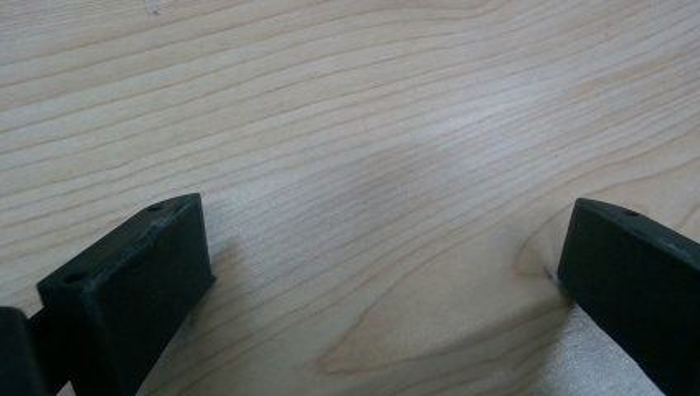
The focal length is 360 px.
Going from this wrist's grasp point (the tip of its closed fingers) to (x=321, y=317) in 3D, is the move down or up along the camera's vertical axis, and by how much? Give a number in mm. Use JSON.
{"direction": "down", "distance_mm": 23}

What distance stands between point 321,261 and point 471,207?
0.046m

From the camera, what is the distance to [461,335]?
0.296 feet

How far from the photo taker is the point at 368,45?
0.131 metres

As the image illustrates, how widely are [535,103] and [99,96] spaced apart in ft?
0.483

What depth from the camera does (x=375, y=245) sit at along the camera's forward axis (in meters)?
0.100

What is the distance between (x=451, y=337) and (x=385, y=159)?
0.177ft

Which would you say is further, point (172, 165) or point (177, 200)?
point (172, 165)

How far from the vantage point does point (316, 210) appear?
0.342 ft

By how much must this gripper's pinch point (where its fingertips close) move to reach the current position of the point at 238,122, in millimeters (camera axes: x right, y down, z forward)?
(-46, -32, 3)

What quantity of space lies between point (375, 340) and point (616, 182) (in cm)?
8.7

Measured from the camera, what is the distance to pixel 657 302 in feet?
0.203

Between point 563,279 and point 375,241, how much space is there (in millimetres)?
50

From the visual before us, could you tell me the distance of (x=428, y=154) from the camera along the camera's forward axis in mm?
112

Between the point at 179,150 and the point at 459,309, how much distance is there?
0.311 feet

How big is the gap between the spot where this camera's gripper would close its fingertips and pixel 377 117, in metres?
0.034

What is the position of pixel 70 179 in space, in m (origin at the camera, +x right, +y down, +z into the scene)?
(-0.084, -0.006, 0.107)

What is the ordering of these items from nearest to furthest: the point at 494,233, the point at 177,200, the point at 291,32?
the point at 177,200
the point at 494,233
the point at 291,32

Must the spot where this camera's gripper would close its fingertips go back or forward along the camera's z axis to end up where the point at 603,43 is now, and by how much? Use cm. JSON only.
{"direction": "forward", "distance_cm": 1.9}

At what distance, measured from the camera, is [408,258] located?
0.099m

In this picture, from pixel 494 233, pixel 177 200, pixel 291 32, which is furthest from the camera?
pixel 291 32

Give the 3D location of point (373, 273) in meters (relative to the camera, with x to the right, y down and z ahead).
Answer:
(0.006, 0.020, 0.097)

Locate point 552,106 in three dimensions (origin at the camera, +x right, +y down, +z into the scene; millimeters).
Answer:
(68, -31, 120)

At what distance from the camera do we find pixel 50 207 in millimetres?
104

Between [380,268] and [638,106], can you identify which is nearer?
[380,268]

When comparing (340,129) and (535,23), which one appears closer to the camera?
(340,129)

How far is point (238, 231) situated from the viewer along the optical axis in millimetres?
101
